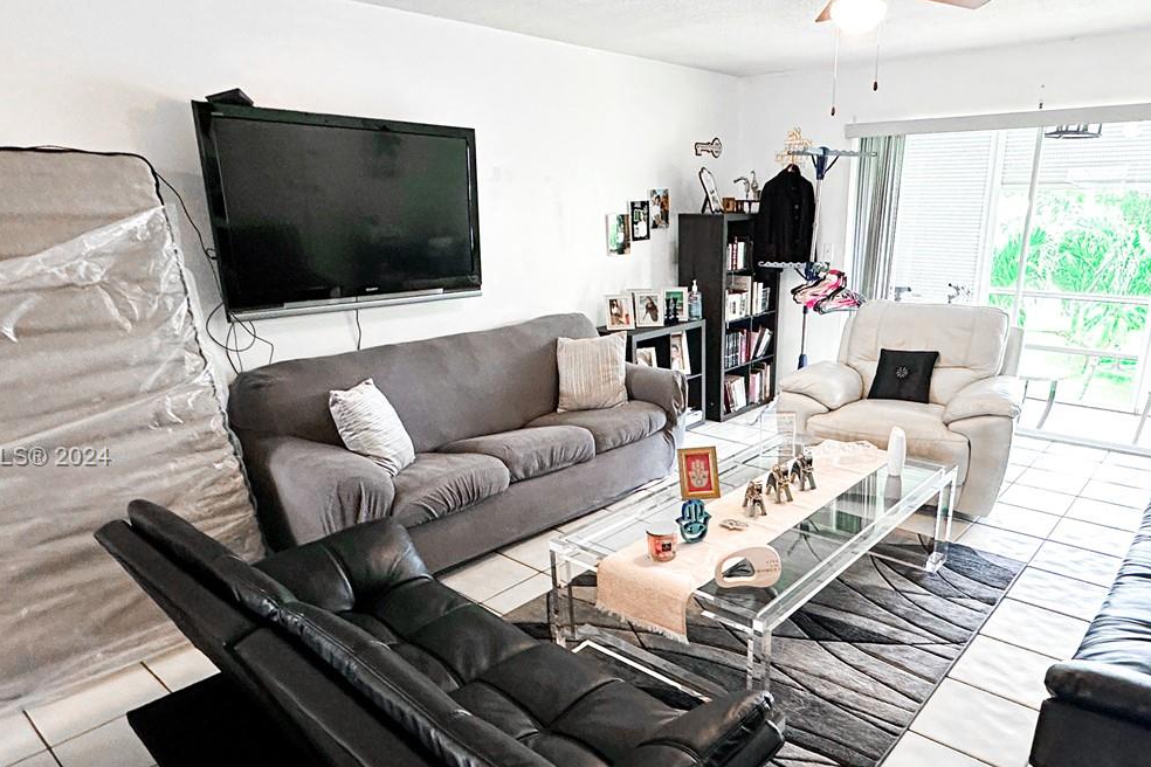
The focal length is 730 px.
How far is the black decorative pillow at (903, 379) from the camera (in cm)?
407.0
